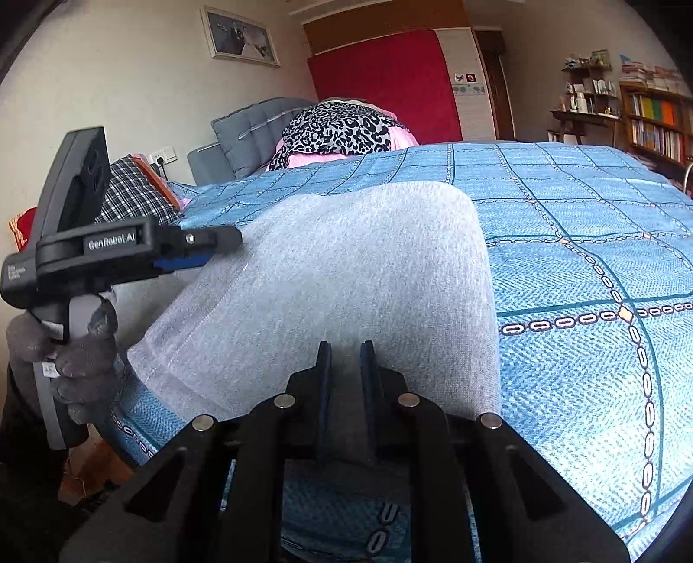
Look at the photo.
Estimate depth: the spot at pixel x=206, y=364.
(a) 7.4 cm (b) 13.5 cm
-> b
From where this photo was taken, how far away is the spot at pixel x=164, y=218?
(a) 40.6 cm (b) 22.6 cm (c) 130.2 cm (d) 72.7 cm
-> d
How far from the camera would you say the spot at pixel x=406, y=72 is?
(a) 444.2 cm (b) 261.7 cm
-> b
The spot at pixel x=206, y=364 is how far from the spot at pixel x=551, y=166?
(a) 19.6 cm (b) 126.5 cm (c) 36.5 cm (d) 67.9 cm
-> d
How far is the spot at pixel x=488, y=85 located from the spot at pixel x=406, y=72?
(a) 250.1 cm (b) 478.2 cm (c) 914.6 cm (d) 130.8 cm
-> d
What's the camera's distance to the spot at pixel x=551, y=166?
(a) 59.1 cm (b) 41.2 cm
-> b
